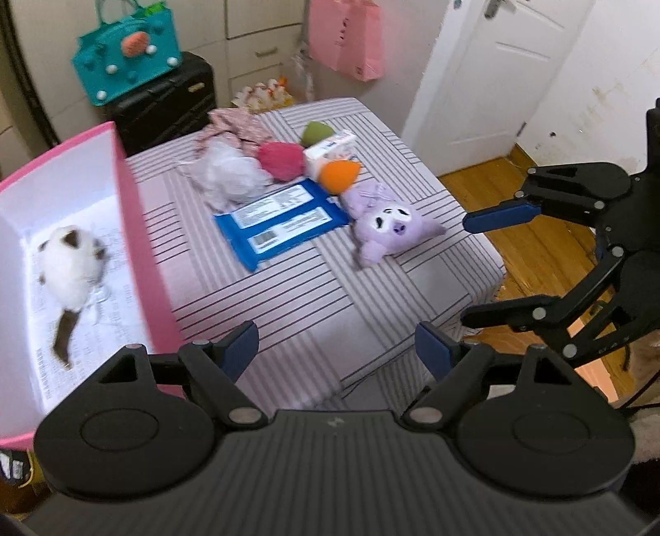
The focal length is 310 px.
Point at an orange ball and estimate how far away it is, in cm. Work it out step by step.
Location: (338, 175)
Edge pixels: (324, 188), (352, 161)
Apparent size = √((352 - 324)² + (188 - 161)²) = 39 px
Real size ≈ 4.7 cm
Depth = focal length × real size / apparent size = 310 × 4.7 / 39 = 37.4 cm
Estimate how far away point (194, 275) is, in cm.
30.1
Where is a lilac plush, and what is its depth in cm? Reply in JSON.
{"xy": [388, 226], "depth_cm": 32.5}
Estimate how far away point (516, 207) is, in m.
0.182
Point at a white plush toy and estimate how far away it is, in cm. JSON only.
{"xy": [72, 257], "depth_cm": 21.4}
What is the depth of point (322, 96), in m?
1.189
